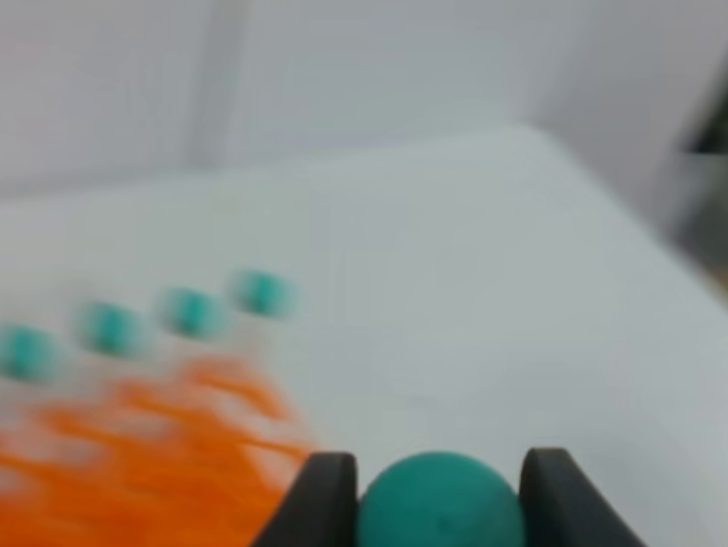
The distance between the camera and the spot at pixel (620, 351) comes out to 0.670 meters.
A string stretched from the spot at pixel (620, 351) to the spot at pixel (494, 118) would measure 0.250 meters.
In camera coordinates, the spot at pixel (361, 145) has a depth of 0.731 meters.
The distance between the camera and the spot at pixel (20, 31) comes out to 0.497 meters.
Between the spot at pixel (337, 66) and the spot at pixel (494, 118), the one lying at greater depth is the spot at pixel (494, 118).
